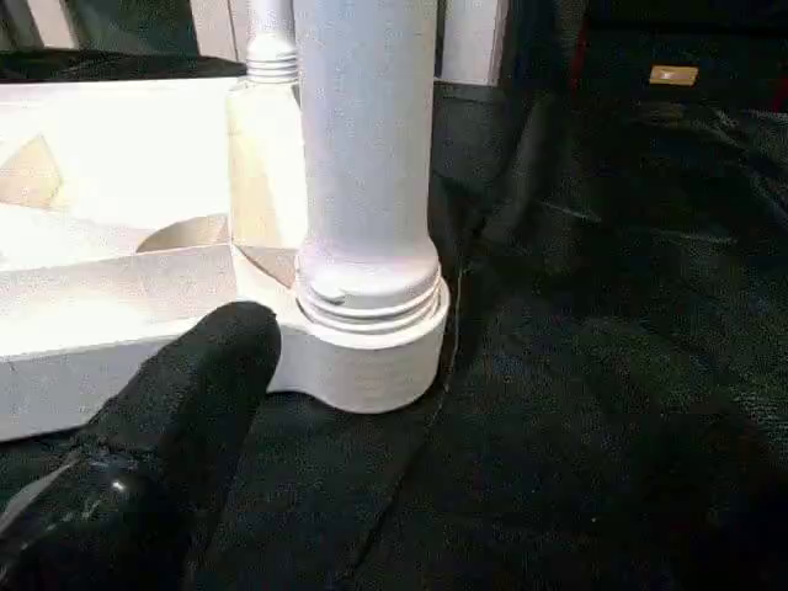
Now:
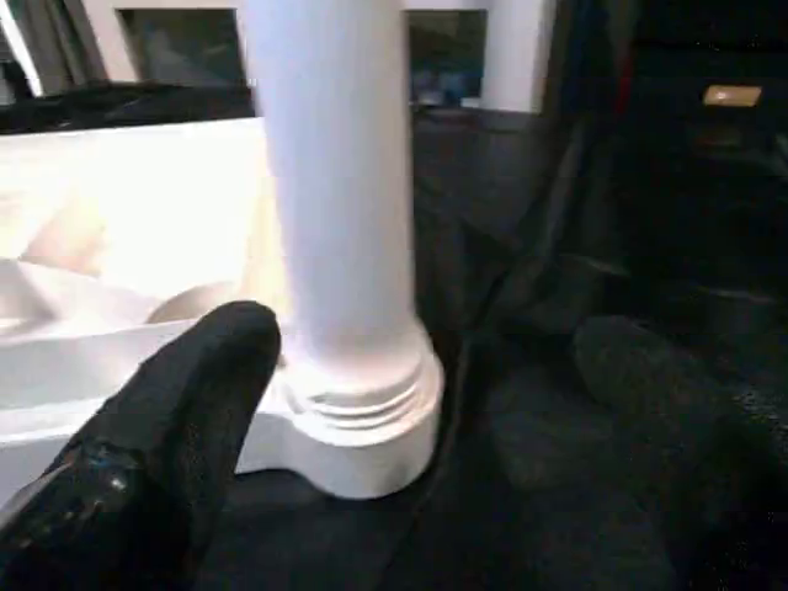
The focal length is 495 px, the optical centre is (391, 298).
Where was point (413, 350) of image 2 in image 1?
[426, 255]
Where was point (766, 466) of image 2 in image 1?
on the gripper
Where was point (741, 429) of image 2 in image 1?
on the gripper
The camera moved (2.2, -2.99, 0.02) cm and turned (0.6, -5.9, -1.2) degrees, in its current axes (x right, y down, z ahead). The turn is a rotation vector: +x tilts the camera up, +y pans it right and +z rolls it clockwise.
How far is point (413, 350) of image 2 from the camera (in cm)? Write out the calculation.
Match in image 1: (426, 255)
Lens distortion: small
Corrected for the turn = (426, 255) rotated by (-0.6, 5.9, 1.2) degrees = (479, 261)
Parallax in y = 261 - 350 = -89 px
Pixels from centre = 261 - 298 = -37 px
Depth = (focal length * move down - pixels from centre * move ahead) / parallax = (495 * (-2.99) - (-37) * 0.02) / (-89) = (-1480.05 - (-0.74)) / (-89) = -1479.31 / (-89) = 16.6 cm
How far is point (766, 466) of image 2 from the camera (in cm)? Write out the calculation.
Match in image 1: it moves with the camera, so can't triangulate
Depth by eye ~ 6.1 cm
